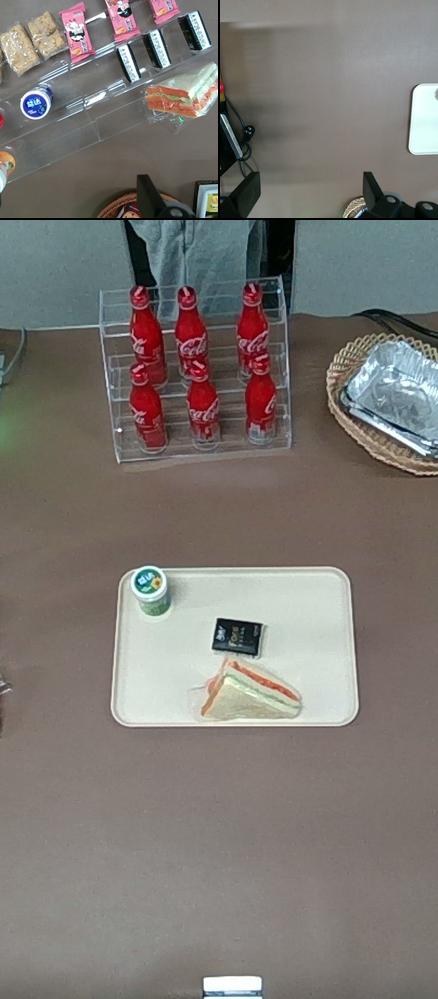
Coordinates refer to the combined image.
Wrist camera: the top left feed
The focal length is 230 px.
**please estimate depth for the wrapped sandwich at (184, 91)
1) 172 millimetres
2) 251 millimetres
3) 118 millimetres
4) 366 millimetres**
4

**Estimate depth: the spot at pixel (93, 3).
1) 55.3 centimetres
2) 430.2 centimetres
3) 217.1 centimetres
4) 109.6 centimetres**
1

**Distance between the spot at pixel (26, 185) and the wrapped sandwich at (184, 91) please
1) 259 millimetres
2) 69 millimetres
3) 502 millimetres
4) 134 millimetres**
3

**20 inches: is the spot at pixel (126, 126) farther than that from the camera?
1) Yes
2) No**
1

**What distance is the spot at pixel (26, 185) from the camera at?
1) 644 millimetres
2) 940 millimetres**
1

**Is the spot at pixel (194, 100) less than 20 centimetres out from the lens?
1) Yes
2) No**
2

